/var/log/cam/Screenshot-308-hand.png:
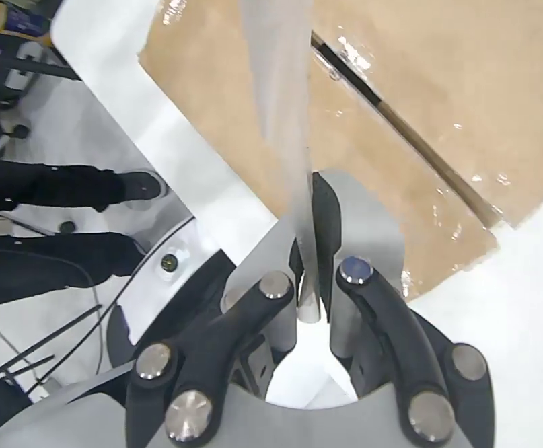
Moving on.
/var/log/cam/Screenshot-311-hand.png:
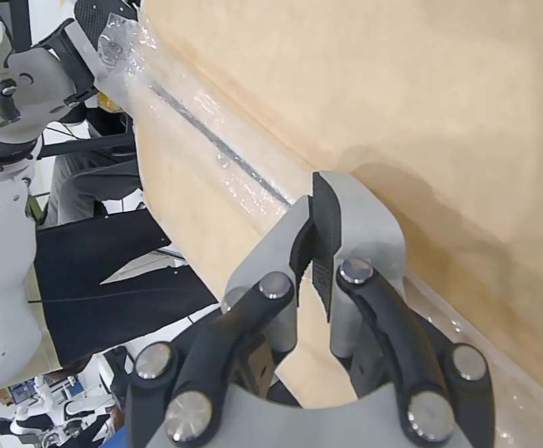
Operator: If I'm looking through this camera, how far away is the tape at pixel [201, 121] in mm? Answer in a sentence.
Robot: Judging by eye, the tape at pixel [201, 121] is 172 mm from the camera.
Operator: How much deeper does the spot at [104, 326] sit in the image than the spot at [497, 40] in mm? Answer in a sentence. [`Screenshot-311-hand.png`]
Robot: The additional distance from the camera to the spot at [104, 326], beyond the spot at [497, 40], is 724 mm.
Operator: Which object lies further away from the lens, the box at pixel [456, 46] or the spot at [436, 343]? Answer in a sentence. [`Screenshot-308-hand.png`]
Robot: Between the box at pixel [456, 46] and the spot at [436, 343], the object deeper in the scene is the box at pixel [456, 46].
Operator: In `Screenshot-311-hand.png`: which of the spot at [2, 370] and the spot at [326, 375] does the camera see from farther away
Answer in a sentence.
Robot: Seen from the camera, of the spot at [2, 370] and the spot at [326, 375] the further one is the spot at [2, 370].
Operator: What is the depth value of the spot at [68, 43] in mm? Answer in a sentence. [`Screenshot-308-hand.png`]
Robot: The photo places the spot at [68, 43] at a depth of 542 mm.
